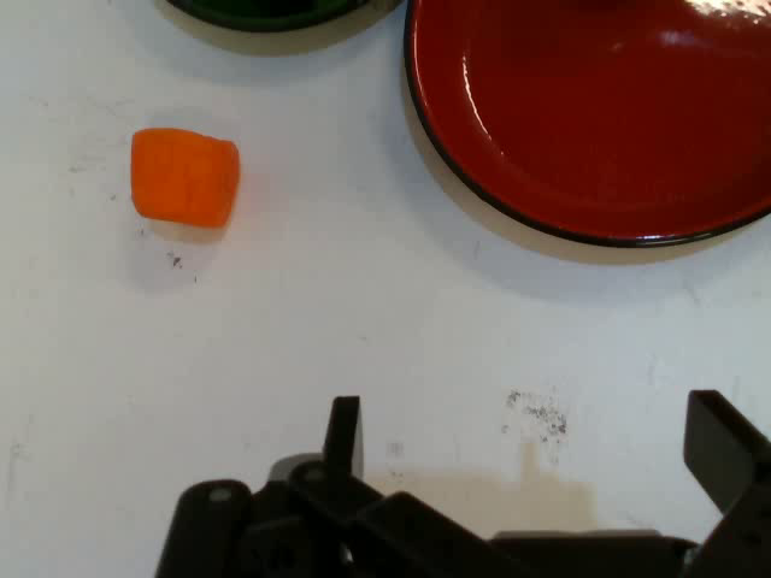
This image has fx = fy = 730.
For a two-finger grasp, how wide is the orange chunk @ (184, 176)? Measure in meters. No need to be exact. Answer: 0.06
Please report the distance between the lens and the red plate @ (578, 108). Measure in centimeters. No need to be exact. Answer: 41
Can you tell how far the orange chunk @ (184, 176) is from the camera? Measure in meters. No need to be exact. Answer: 0.40
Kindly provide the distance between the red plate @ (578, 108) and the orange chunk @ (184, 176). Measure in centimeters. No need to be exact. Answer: 22
